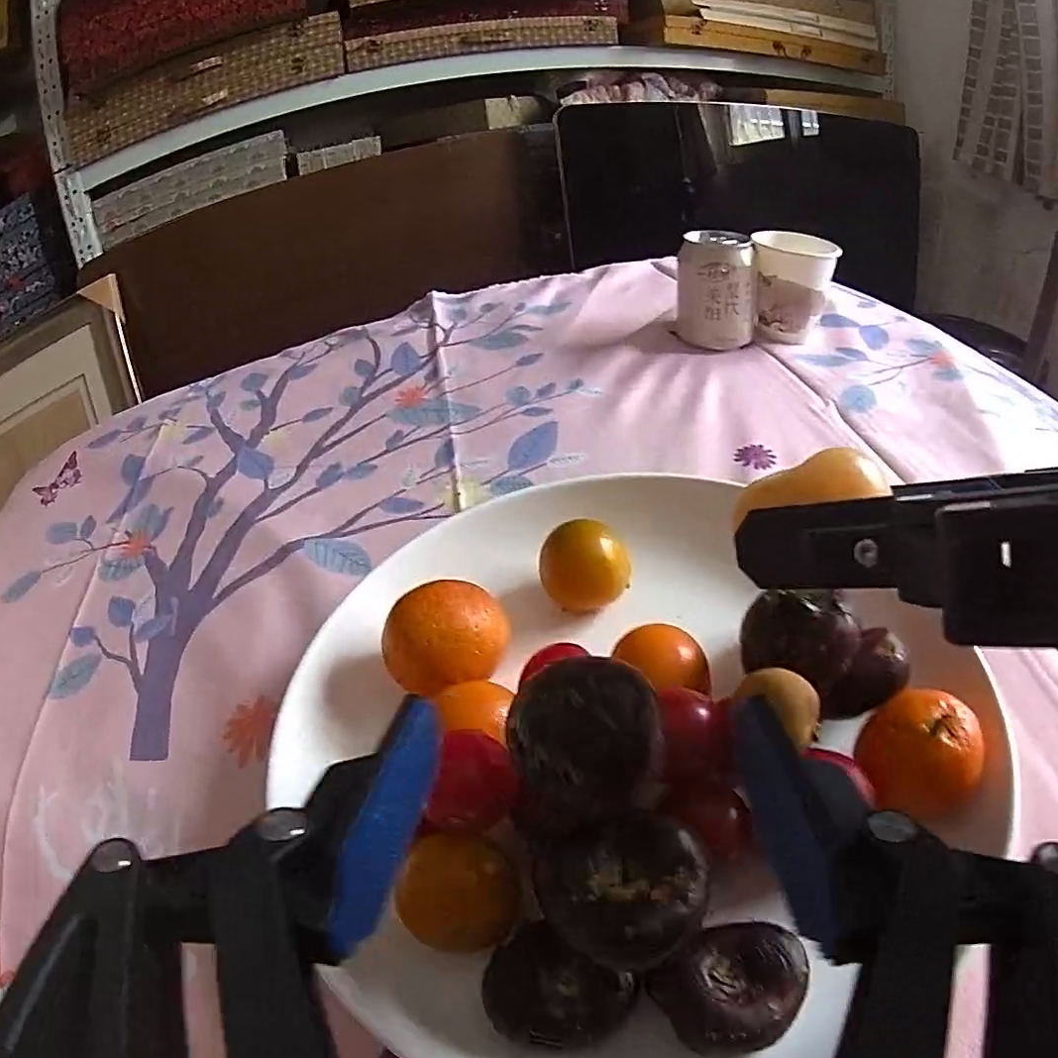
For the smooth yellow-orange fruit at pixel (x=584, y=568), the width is 1.4 in.
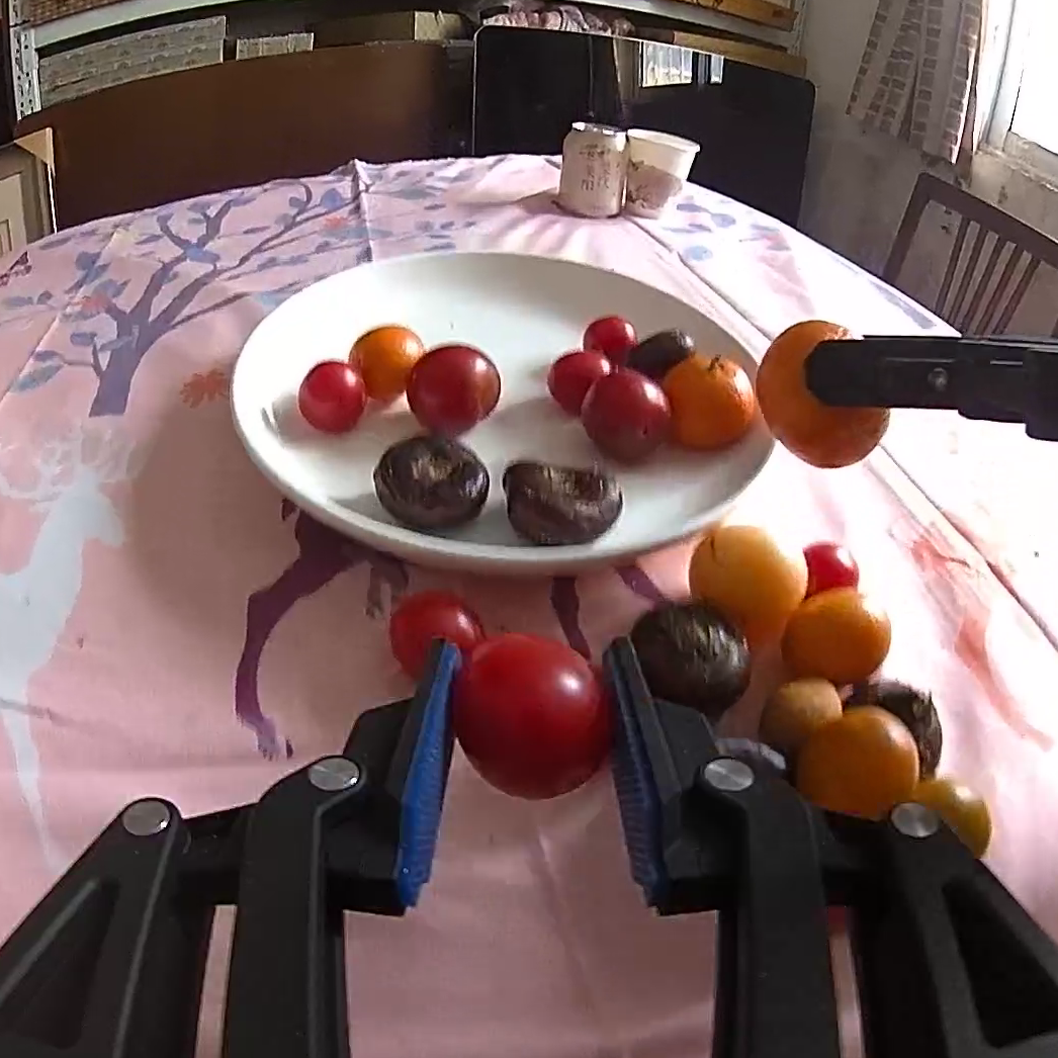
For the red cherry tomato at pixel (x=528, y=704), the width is 1.0 in.
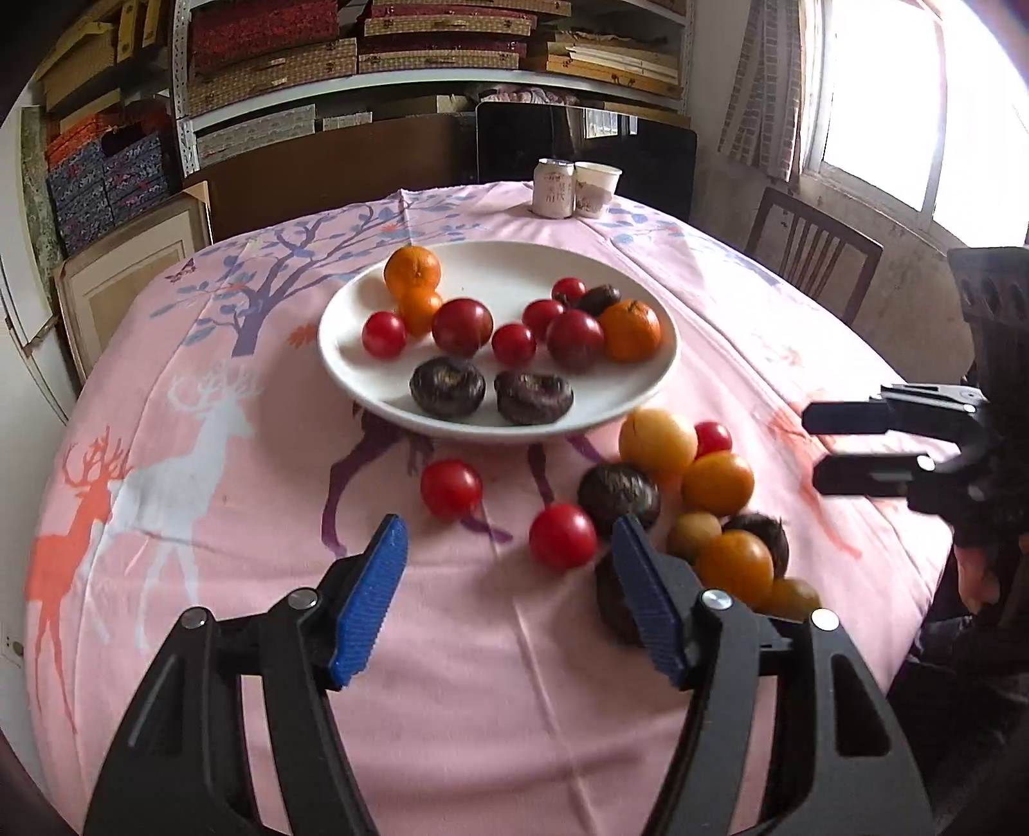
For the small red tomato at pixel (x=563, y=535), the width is 1.2 in.
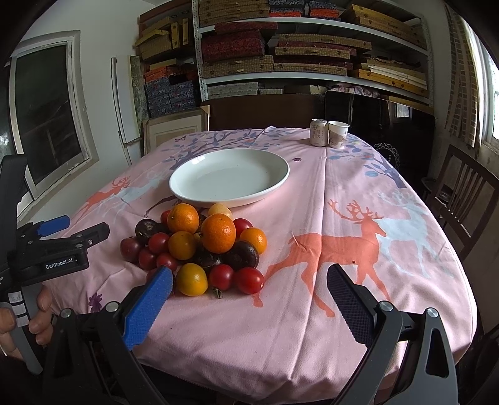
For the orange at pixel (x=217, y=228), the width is 1.6 in.
